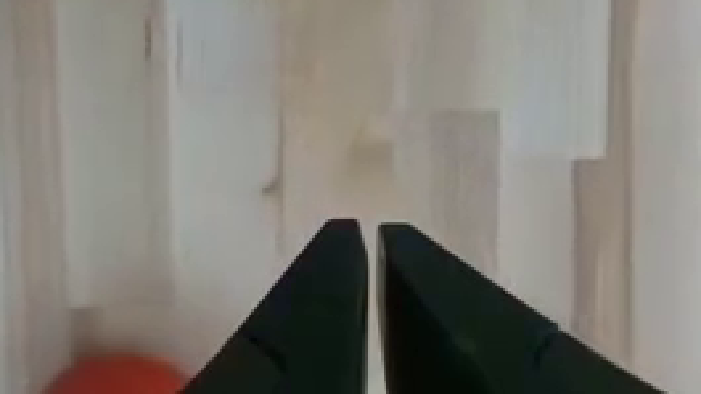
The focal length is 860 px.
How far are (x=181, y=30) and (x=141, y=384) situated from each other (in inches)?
5.45

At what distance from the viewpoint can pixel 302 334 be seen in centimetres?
7.5

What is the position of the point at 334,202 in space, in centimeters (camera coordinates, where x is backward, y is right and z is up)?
(-35.6, -0.7, -0.1)

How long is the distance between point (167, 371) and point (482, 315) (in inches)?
11.55

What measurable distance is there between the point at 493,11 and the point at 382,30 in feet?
0.148

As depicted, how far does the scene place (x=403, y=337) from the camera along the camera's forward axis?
9.6 cm

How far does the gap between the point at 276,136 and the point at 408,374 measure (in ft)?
0.857

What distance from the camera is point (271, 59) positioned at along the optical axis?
13.48 inches

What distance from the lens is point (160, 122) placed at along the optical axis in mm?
345

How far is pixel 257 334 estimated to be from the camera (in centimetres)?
7.5

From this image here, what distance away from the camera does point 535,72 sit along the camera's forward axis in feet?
1.146

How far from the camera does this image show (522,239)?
1.191ft

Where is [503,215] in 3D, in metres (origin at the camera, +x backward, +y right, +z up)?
(-0.361, 0.063, -0.007)

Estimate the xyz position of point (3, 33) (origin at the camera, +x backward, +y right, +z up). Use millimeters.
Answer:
(-334, -139, 66)

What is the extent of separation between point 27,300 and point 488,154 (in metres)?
0.199

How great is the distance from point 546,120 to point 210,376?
30.3 cm

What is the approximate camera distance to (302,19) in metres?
0.340

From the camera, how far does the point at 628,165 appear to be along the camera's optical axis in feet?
1.178
